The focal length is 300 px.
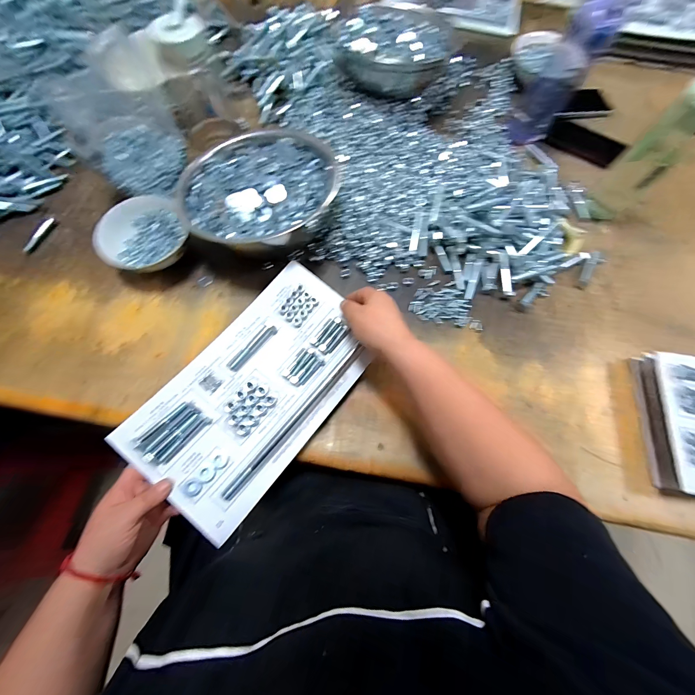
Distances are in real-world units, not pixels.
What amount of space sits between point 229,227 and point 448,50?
548mm

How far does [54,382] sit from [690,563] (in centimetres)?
185.2

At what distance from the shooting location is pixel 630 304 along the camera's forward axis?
522mm

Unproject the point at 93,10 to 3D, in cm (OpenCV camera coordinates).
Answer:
(-53.4, -70.9, 63.3)

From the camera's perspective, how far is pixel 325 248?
513mm

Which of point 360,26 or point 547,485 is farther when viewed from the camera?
point 360,26

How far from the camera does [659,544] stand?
1.044m

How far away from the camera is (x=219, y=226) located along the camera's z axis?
449 mm

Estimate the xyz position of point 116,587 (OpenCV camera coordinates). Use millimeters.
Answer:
(-249, 258, 324)

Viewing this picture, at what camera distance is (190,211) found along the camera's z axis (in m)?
0.460

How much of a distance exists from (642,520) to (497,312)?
1.131ft

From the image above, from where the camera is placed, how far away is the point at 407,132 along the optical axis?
609 mm

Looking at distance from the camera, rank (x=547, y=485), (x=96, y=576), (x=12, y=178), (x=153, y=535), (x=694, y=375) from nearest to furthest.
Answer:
(x=547, y=485), (x=96, y=576), (x=153, y=535), (x=694, y=375), (x=12, y=178)

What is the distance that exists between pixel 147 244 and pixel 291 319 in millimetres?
284

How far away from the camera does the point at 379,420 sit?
1.423 ft

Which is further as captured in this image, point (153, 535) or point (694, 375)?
point (694, 375)

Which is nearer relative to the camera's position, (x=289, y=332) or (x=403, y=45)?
(x=289, y=332)

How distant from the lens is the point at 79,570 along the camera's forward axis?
30.1cm

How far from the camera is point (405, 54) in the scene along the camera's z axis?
0.558 metres

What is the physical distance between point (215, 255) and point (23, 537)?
1.131 meters

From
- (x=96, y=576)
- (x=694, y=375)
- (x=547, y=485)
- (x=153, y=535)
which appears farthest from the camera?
(x=694, y=375)

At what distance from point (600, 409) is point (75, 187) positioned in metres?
0.978

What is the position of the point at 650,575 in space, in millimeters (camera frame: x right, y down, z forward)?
(1012, 762, 1004)
